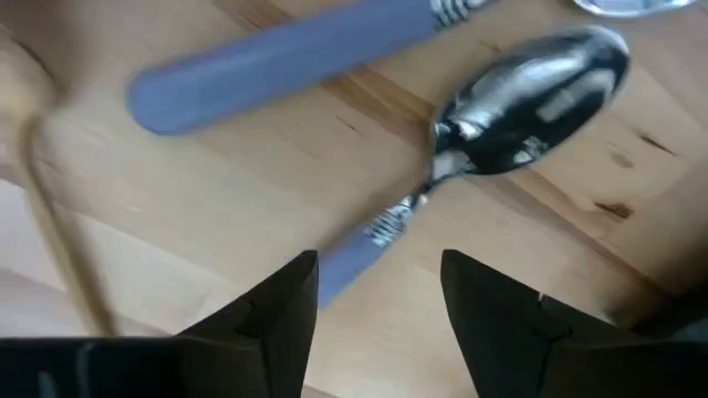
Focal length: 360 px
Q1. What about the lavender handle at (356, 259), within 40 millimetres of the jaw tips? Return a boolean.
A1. True

